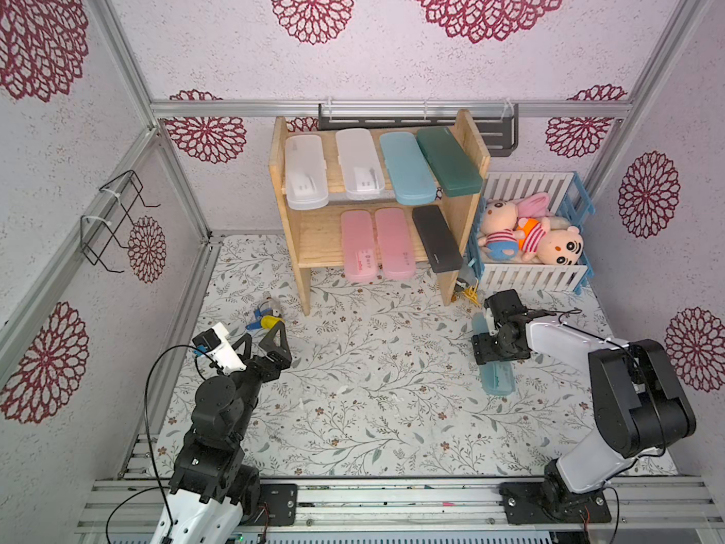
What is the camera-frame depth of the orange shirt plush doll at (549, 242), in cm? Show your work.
Edges: (549, 220), (549, 265)
Real size ≈ 12.6 cm
Size in the image = 265 - 220 = 45 px
Focal length ≈ 380 px
Depth = focal length · real size / size in the image = 380 · 12.6 / 45 = 106.4 cm
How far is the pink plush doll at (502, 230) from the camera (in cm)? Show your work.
Edges: (502, 200), (502, 260)
Real size ≈ 16.9 cm
Size in the image = 260 - 200 = 60 px
Depth = focal length · real size / size in the image = 380 · 16.9 / 60 = 107.0 cm
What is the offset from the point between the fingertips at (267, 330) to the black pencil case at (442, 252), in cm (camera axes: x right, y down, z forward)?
37.0, -15.8, 13.9
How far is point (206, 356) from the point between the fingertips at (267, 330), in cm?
14.5
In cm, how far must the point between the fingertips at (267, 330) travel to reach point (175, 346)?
21.1
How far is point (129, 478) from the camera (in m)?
0.821
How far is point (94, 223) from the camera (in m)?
0.738
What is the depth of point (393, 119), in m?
0.959
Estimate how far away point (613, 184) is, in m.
1.061
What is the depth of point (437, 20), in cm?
81.9
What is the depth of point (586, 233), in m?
1.203
